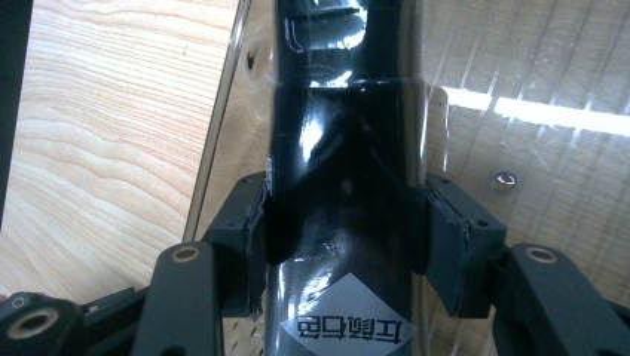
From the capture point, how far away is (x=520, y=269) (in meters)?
0.063

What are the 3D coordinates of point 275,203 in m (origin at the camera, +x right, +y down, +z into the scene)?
(-0.010, 0.007, 0.083)

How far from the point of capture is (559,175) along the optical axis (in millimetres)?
115

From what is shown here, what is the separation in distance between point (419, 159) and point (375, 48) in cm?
3.0

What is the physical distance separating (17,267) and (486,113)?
1.249ft

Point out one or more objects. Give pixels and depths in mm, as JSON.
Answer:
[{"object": "grey diamond label", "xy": [349, 324], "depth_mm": 77}]

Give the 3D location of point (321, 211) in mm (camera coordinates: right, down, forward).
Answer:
(2, 8, 79)

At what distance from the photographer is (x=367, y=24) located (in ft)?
0.241

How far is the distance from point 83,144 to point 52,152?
0.042m

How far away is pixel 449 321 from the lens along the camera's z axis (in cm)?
13.1

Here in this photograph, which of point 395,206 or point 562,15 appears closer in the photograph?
point 395,206

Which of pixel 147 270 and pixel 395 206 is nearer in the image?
pixel 395 206

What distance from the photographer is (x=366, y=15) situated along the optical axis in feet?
0.240

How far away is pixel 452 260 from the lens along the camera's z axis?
0.075 meters

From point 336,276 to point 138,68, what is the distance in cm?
20.0

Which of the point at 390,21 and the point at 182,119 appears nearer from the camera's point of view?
the point at 390,21

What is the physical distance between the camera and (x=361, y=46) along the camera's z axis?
74 millimetres

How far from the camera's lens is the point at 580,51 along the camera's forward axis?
111mm
